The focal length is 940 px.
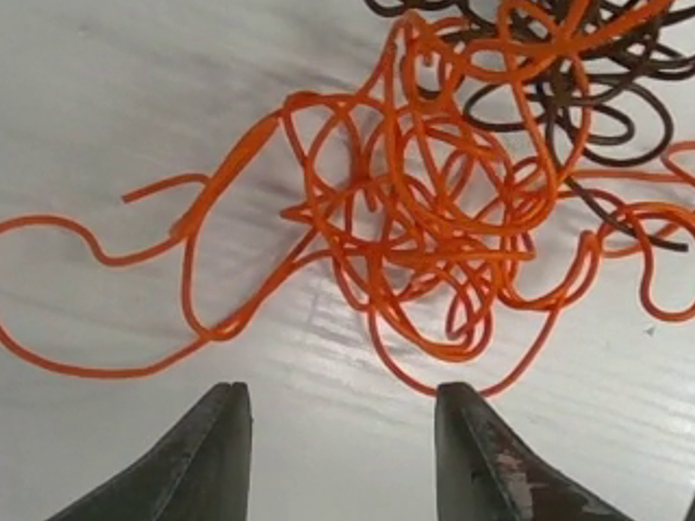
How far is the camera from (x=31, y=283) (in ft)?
0.67

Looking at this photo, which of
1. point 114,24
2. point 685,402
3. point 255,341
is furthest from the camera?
point 685,402

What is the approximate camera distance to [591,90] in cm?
21.6

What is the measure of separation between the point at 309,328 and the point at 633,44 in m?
0.10

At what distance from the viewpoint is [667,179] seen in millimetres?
233

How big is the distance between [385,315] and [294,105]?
52 millimetres

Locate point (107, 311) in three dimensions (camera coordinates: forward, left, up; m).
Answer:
(0.209, 0.054, -0.011)

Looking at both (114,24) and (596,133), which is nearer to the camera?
(114,24)

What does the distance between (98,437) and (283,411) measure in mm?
43

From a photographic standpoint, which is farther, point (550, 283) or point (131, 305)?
point (550, 283)

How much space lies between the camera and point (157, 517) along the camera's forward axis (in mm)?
90

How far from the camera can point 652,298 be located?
23.9 cm

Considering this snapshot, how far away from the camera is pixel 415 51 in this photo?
0.654 ft

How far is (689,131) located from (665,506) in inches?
3.98

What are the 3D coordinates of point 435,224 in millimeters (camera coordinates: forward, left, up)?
(211, -20, 8)

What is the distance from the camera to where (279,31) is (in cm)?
20.6

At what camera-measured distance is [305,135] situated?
211 mm

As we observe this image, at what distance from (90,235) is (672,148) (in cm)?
14.0

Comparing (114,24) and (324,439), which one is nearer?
(114,24)

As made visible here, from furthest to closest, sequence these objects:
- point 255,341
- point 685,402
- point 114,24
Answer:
point 685,402 > point 255,341 > point 114,24

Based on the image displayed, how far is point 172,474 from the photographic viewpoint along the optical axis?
10.2 cm

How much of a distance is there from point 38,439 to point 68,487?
0.01 m

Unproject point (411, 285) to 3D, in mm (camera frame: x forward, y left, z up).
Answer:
(221, -15, -6)
